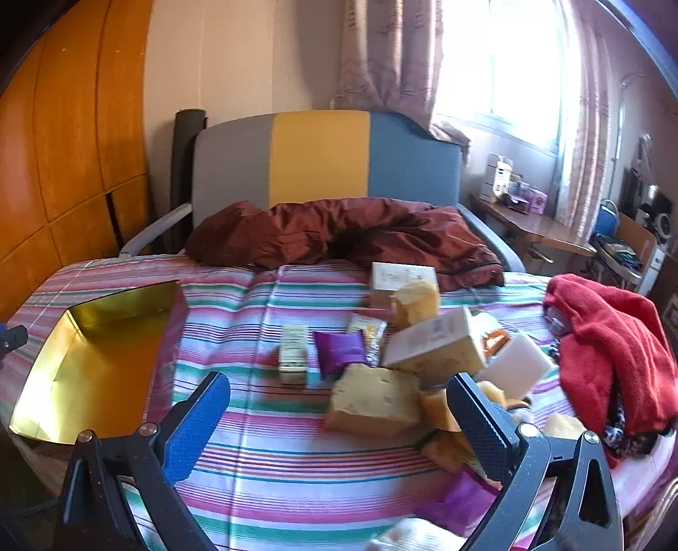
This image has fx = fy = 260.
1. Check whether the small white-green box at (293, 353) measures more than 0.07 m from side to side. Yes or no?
no
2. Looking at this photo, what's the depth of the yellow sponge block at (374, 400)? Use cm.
approx. 22.1 cm
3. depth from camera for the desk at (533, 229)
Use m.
approx. 0.772 m
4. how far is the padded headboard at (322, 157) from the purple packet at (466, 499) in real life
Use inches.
approx. 40.2 in
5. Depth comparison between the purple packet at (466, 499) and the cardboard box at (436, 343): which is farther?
the cardboard box
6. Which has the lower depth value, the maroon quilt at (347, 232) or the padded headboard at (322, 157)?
the maroon quilt
